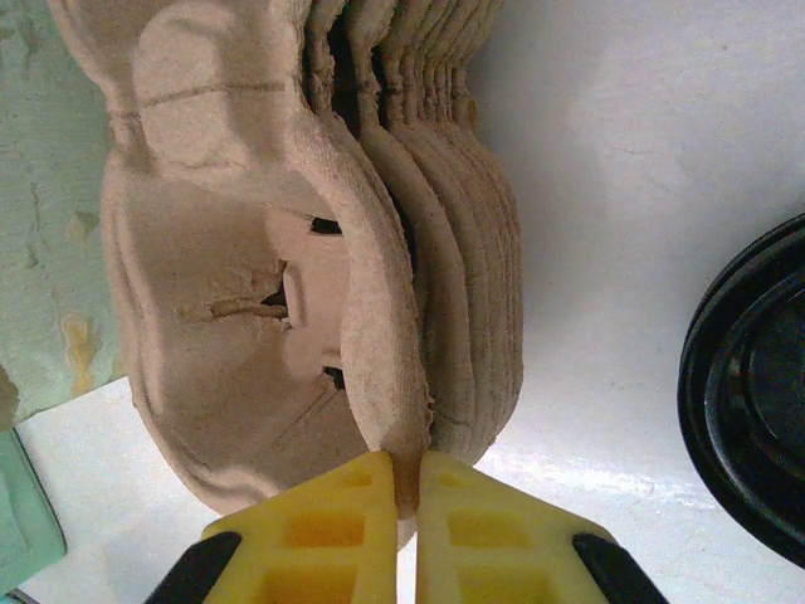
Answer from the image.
[request] How far forward, along the gripper's axis, is the top cup carrier @ (252,252) from the tips of the jaws? Use millimetres. Number only.
[reply] 74
[request] State the lateral offset of the top cup carrier @ (252,252) with respect to the gripper tips. Use millimetres.
[reply] left by 48
[request] Teleop question: on the wrist feed, do I drive up or down to aim at the top cup carrier @ (252,252)?
[reply] up
